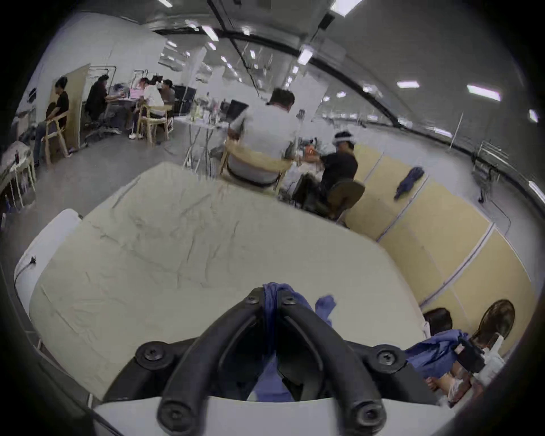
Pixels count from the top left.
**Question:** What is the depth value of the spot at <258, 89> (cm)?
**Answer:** 508.3 cm

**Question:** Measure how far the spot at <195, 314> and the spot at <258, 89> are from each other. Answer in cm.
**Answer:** 720.8 cm

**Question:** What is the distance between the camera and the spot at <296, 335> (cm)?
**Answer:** 6.6 cm

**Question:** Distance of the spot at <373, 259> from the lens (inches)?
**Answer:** 40.6 in

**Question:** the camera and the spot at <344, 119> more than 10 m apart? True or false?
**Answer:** false

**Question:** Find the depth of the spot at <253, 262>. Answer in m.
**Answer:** 0.604 m

